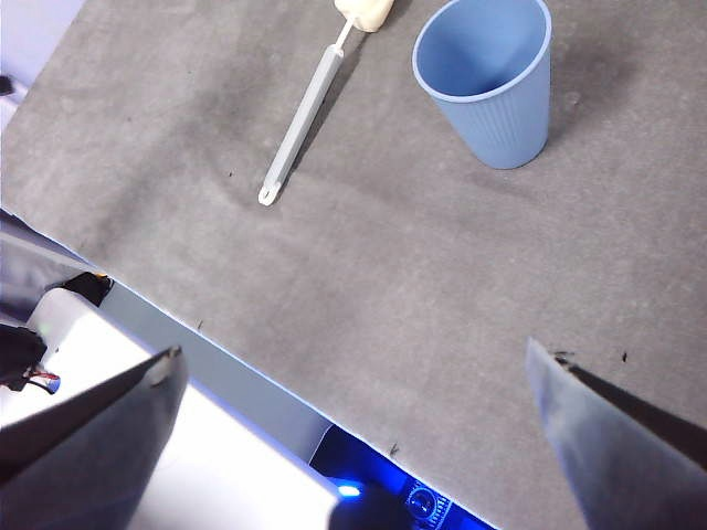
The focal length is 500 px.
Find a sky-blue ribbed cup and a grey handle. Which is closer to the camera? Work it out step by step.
Sky-blue ribbed cup: pixel (482, 50), depth ≈ 35.2 cm
Grey handle: pixel (333, 57), depth ≈ 48.4 cm
Comparison: 35.2 < 48.4
Answer: sky-blue ribbed cup
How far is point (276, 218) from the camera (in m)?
0.47
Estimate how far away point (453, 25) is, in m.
0.33
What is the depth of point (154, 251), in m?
0.52
